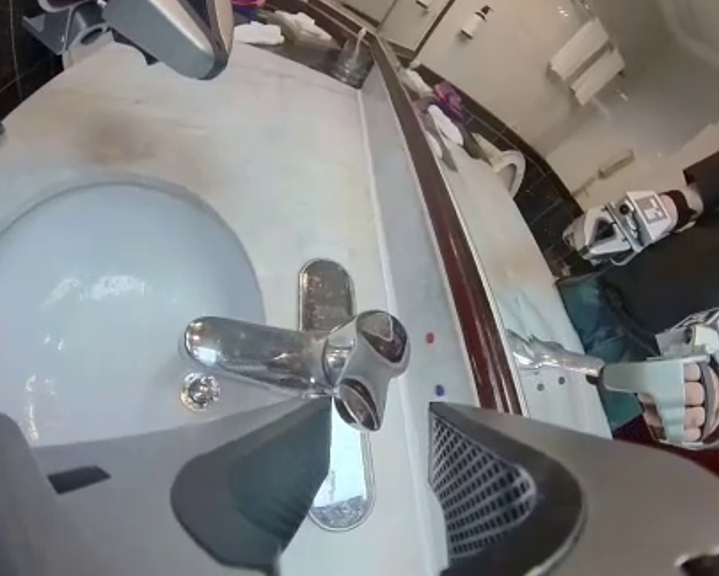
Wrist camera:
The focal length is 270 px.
How far apart are the surface at x=153, y=159 and the surface at x=309, y=313 in real space, point to point? A rough figure will do.

approximately 28 centimeters

Please report the distance between the lens and the surface at x=611, y=160. A rough figure will do.

approximately 104 centimeters

Can you tell how far the surface at x=402, y=406 is from the camera? A rough figure will do.

approximately 28 centimeters

Report the depth value at the surface at x=162, y=191. A rough figure will do.

approximately 28 centimeters

